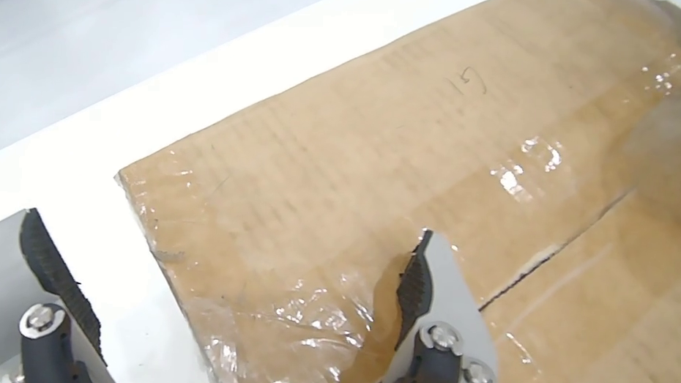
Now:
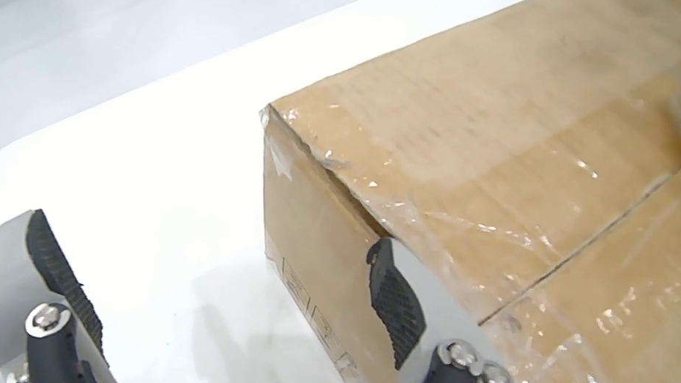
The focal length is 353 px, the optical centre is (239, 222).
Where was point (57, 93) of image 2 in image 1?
[40, 97]
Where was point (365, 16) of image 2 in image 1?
[338, 13]
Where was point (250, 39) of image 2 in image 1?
[233, 33]
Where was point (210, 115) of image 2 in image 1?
[181, 124]
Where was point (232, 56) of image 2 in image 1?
[203, 61]
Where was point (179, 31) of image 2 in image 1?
[161, 28]
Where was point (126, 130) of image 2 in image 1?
[96, 143]
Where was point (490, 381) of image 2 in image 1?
on the gripper
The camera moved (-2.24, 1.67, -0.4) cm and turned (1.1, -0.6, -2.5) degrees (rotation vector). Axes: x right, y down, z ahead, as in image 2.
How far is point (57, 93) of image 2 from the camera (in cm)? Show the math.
Same point in image 1: (40, 97)
Lens distortion: small
With the camera's turn undone = (40, 97) rotated by (-1.1, 0.6, 2.5) degrees = (52, 97)
Parallax in x = 52 - 57 = -5 px, too small to triangulate
Depth ≈ 146.1 cm
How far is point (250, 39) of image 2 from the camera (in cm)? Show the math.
Same point in image 1: (233, 33)
Lens distortion: small
With the camera's turn undone = (233, 33) rotated by (-1.1, 0.6, 2.5) degrees = (245, 42)
Parallax in x = 245 - 250 = -5 px, too small to triangulate
Depth ≈ 154.4 cm
